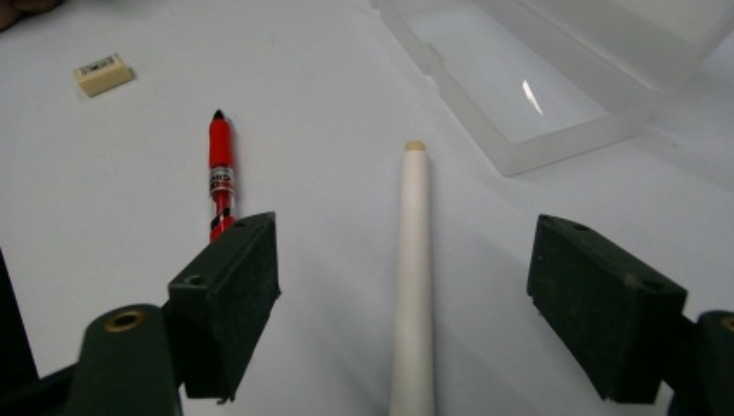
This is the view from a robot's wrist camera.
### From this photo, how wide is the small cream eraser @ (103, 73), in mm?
The breadth of the small cream eraser @ (103, 73) is about 21mm.

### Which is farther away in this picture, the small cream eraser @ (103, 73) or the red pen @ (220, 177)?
Given the small cream eraser @ (103, 73) and the red pen @ (220, 177), the farther one from the lens is the small cream eraser.

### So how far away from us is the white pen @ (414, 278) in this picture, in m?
In this image, the depth of the white pen @ (414, 278) is roughly 0.136m.

